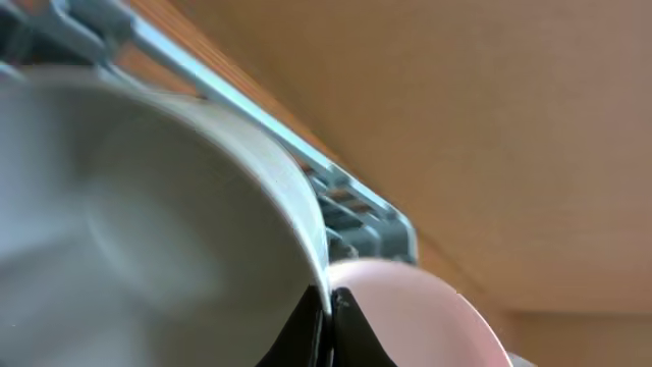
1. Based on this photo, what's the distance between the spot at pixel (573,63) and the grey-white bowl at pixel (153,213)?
approx. 14.1 in
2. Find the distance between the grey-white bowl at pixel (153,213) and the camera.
approx. 5.4 in
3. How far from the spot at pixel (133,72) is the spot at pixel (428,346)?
approx. 10.0 in
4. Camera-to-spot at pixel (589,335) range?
approx. 39.7 in
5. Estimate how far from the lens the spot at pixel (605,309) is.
approx. 37.4 in
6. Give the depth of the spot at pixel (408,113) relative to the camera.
approx. 15.4 in
